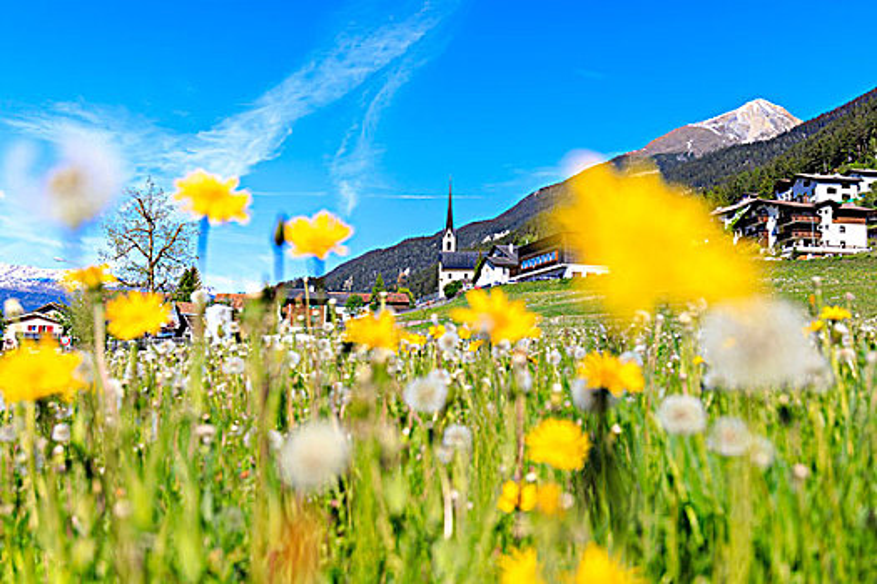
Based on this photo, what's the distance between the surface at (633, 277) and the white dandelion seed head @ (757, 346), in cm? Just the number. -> 5.3
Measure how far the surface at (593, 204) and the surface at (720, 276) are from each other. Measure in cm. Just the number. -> 4.9
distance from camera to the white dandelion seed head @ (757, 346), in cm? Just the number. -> 24.1
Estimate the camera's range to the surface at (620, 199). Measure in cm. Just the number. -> 23.1
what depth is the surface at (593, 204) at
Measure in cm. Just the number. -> 23.1
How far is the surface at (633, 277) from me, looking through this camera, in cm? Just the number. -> 23.1
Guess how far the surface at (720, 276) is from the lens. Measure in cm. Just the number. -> 23.1
